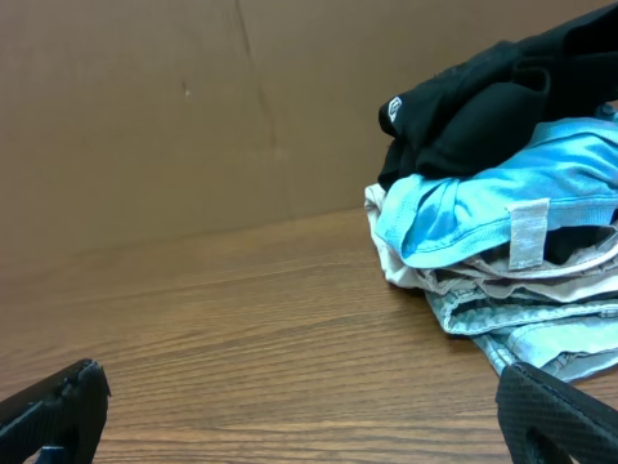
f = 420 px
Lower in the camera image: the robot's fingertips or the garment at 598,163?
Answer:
The robot's fingertips.
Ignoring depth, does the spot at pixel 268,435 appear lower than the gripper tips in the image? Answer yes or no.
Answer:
Yes.
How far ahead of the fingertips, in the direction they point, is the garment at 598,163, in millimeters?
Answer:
205
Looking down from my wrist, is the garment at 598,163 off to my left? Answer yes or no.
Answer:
No.
